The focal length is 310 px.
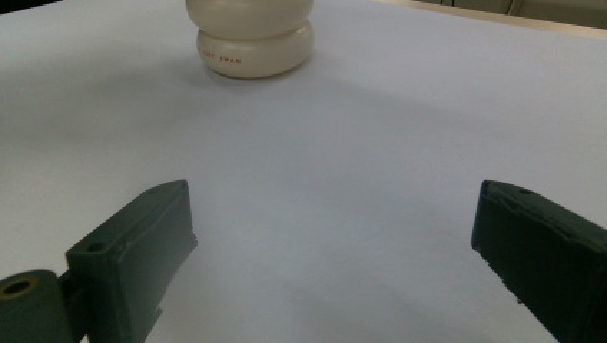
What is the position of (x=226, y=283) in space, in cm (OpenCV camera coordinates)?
(-3.2, 4.8, 13.1)

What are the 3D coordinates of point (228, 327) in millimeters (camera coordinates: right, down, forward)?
(-28, 60, 118)

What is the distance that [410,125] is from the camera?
20.5 centimetres

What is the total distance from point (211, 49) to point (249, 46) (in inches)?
1.29

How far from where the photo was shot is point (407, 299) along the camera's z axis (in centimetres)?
12.3

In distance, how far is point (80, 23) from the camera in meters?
0.381

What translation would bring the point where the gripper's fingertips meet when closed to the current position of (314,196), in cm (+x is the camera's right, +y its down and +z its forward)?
(-0.3, 0.7, 5.1)

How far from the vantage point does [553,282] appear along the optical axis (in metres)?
0.066

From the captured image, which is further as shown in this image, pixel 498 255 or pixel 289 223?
pixel 289 223

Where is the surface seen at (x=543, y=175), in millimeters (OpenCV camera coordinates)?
(131, 2, 168)

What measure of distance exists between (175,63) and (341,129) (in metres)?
0.181

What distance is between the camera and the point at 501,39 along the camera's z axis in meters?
0.299

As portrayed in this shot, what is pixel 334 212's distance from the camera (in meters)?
0.155

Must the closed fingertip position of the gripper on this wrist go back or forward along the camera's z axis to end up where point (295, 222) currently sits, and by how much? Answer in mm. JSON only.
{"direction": "forward", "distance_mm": 40}

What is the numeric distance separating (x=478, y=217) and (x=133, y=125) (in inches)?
8.60

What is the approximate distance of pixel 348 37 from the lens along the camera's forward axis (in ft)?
1.028

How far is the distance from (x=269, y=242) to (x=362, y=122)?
0.352ft

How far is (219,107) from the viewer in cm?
22.9

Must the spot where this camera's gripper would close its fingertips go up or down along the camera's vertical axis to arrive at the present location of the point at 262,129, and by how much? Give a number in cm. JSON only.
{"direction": "up", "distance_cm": 3.4}

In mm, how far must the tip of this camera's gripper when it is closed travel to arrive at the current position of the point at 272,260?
48

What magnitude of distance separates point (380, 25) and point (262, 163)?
0.792 feet

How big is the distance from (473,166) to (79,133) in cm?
25.4

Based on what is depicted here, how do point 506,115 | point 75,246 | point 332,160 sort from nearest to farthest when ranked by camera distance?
1. point 75,246
2. point 332,160
3. point 506,115

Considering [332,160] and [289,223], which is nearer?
[289,223]

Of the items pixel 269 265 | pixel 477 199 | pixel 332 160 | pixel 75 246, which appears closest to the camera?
pixel 75 246

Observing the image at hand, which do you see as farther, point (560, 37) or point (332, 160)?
point (560, 37)

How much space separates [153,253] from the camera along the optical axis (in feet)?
0.232
